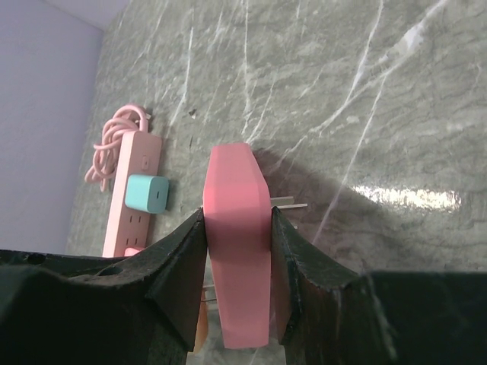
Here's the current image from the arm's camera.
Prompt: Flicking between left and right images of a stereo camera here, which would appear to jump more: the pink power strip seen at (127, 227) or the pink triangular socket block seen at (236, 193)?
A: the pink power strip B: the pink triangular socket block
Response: B

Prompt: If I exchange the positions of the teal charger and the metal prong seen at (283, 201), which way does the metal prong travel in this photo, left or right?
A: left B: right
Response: A

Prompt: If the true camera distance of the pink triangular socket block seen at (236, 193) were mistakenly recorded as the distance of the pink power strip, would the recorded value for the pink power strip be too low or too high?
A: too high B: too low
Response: B

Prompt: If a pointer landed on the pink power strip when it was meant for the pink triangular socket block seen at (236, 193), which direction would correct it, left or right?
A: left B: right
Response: B

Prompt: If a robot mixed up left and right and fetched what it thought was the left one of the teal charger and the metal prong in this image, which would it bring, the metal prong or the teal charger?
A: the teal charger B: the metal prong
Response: B

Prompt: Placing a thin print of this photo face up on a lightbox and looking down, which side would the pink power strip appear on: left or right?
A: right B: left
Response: B

